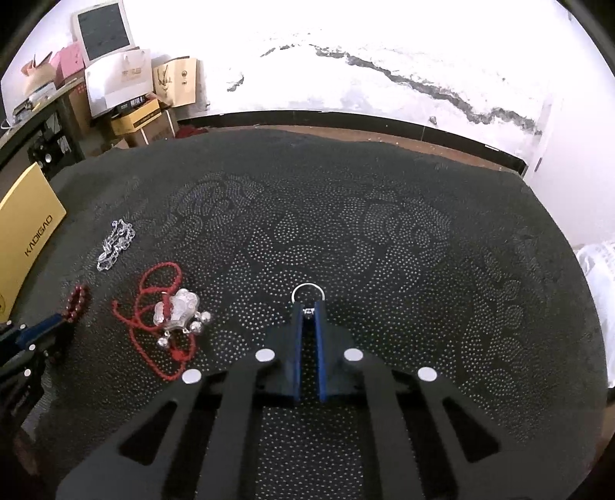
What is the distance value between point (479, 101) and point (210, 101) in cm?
172.0

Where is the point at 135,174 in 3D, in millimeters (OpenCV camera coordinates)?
(-240, -106, 244)

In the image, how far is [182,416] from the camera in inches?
1.82

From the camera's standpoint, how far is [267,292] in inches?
5.35

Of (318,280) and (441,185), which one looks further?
(441,185)

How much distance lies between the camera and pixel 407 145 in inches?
45.72

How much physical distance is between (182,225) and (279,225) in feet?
0.276

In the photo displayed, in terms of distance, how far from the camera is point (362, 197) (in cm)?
18.7

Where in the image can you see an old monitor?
(102,31)

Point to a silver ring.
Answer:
[308,288]

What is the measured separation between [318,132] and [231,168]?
1.194 m

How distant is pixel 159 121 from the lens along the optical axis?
104.9 cm

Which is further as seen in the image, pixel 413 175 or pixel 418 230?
pixel 413 175

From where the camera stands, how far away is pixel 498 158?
1.078 meters

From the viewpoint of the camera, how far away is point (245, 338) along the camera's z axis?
0.119 metres

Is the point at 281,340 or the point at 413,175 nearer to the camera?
the point at 281,340

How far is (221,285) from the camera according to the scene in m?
0.139

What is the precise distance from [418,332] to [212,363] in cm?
11.5

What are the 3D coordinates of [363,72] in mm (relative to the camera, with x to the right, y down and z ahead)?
(289, -983, 983)
